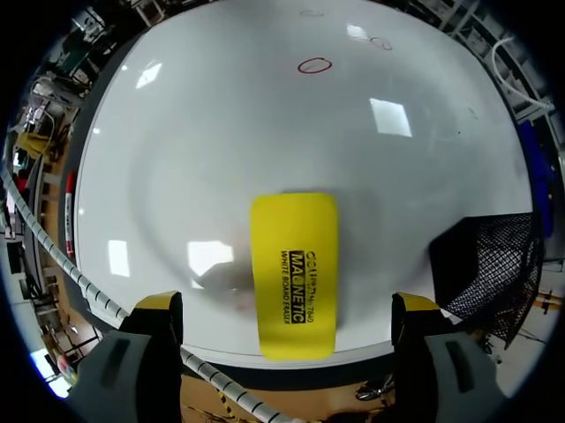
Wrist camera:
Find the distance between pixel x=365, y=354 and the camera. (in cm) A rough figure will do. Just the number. 12
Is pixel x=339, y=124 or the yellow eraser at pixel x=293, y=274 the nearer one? yellow eraser at pixel x=293, y=274
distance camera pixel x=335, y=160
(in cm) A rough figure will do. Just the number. 13
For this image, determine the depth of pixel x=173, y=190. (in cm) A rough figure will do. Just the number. 13
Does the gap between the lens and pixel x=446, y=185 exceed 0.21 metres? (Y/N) N.
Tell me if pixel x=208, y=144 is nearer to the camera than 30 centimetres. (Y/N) Y.
